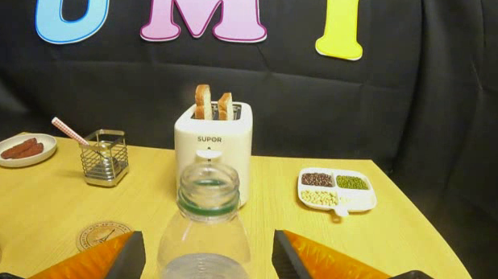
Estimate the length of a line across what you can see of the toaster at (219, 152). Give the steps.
Real size ≈ 12.0 cm
Edge pixels: (175, 150), (251, 154)
Apparent size = √((251 − 175)² + (154 − 150)²) = 76 px
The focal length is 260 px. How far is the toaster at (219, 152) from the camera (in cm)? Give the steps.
Depth = focal length × real size / apparent size = 260 × 12.0 / 76 = 41.1 cm
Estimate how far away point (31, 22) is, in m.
0.70
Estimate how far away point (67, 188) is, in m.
0.48
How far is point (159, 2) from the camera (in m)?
0.67
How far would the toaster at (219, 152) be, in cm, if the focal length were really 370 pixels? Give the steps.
Depth = focal length × real size / apparent size = 370 × 12.0 / 76 = 58.4 cm
